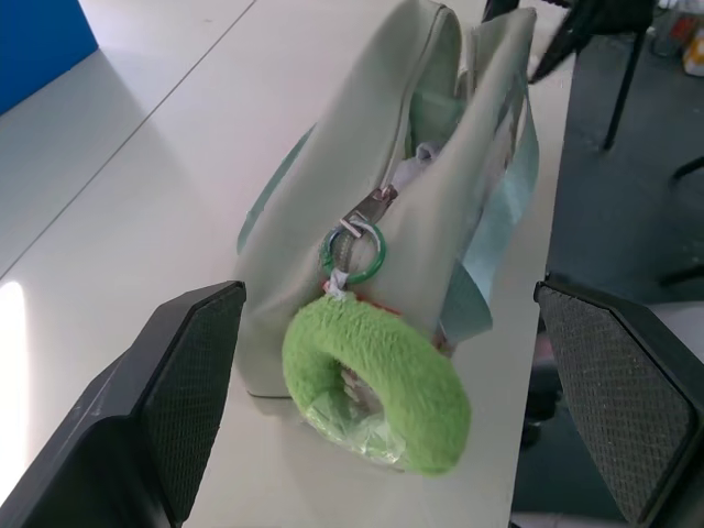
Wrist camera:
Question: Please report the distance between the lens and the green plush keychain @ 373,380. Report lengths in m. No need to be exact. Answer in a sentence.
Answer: The z-distance from the camera to the green plush keychain @ 373,380 is 0.13 m.

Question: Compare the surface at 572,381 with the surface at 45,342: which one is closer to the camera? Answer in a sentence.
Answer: Of the surface at 572,381 and the surface at 45,342, the shallower in depth is the surface at 572,381.

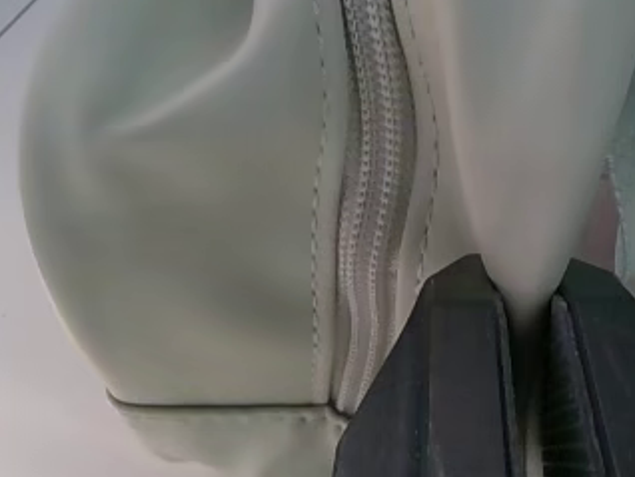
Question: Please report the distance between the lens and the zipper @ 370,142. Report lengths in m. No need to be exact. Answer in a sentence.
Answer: The z-distance from the camera to the zipper @ 370,142 is 0.10 m.

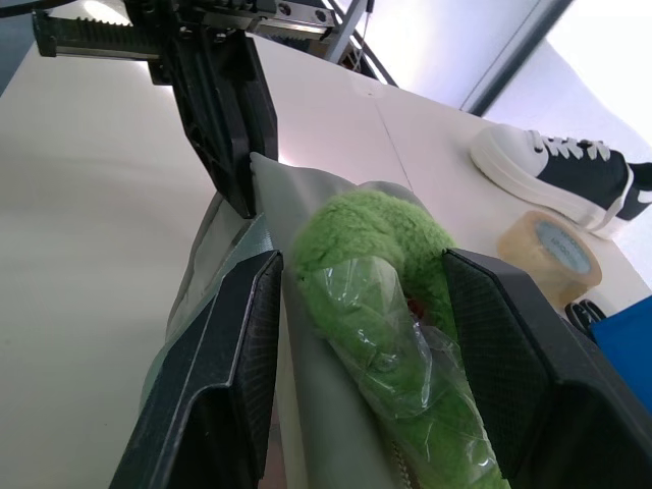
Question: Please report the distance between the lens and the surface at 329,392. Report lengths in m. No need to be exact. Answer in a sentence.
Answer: The z-distance from the camera to the surface at 329,392 is 0.09 m.

